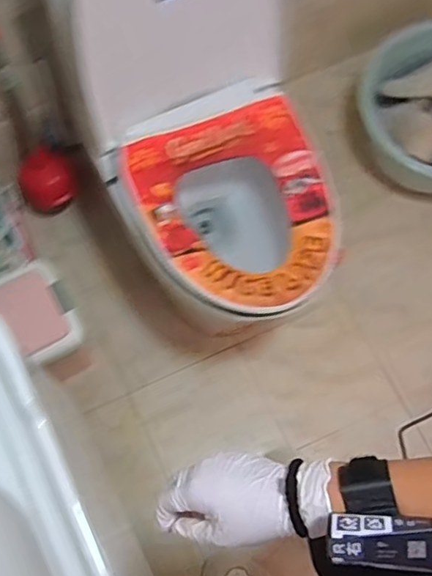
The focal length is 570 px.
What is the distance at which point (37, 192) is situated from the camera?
1502 mm

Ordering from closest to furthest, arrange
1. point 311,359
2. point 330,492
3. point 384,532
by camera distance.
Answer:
1. point 384,532
2. point 330,492
3. point 311,359

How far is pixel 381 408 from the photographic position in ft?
4.509

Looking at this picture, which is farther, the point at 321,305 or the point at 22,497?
the point at 321,305

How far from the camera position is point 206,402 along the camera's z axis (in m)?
1.450

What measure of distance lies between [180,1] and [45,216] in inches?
27.25

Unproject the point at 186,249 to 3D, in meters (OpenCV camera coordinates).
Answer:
(-0.057, -0.064, 1.062)

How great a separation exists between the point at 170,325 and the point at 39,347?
20.33 inches

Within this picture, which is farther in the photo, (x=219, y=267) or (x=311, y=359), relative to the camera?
(x=311, y=359)

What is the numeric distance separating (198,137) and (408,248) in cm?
66.6

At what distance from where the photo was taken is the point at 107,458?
1333mm

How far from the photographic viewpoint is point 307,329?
1.436 metres

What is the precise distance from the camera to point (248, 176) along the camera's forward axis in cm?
125.8

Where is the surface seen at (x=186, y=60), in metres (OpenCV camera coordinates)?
(-0.058, -0.398, 1.100)

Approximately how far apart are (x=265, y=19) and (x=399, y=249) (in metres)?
0.680

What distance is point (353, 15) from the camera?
1617 mm

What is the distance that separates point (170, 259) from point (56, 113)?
19.59 inches

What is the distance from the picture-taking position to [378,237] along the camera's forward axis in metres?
1.511

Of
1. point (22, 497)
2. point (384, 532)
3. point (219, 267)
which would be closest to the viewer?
point (384, 532)

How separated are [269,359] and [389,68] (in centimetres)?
83.3

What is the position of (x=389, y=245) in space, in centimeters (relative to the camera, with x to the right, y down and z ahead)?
(43.3, -9.6, 151.3)

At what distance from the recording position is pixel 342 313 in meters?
1.465

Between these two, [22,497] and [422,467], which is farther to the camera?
[22,497]
